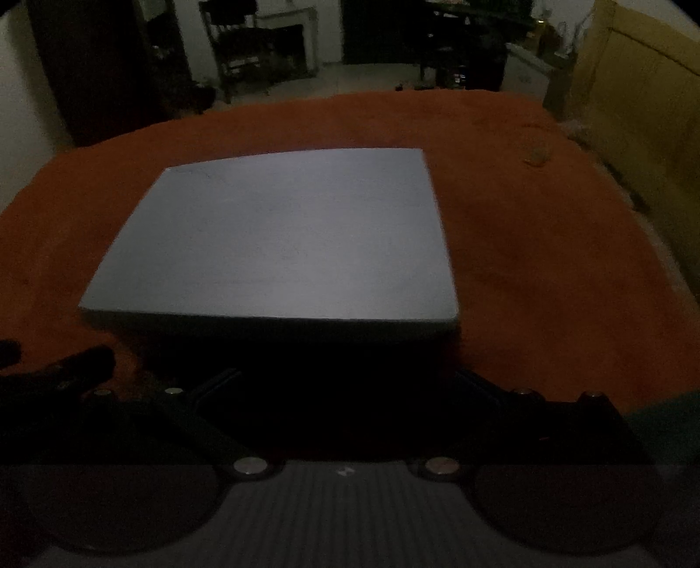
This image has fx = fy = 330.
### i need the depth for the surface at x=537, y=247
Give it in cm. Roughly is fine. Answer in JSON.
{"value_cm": 41}

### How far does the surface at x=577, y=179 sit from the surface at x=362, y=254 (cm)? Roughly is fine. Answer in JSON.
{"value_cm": 61}

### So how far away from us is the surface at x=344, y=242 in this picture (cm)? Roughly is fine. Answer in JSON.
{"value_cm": 22}

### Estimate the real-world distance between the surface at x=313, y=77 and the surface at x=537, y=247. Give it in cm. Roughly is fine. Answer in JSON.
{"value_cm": 323}

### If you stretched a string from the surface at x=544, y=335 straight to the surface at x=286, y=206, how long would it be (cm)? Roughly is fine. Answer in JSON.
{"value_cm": 30}

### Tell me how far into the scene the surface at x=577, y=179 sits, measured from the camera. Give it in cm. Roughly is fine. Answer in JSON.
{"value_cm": 53}

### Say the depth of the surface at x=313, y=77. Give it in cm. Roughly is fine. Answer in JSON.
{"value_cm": 269}

